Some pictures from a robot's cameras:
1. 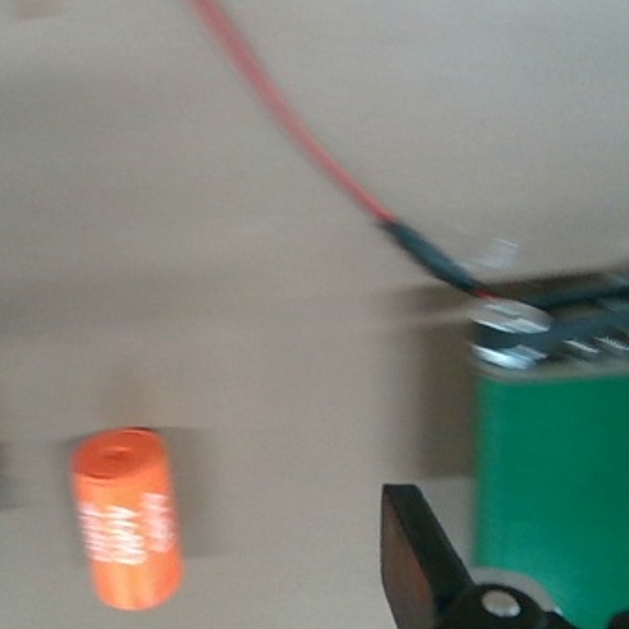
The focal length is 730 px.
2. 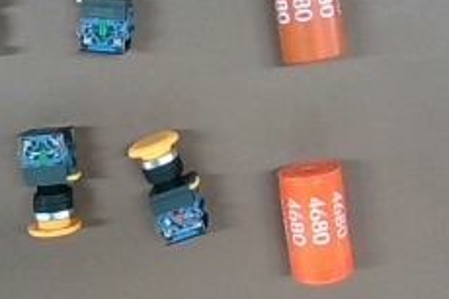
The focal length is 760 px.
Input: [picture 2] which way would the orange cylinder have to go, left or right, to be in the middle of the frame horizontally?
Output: Left
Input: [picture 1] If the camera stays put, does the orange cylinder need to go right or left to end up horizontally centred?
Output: Right
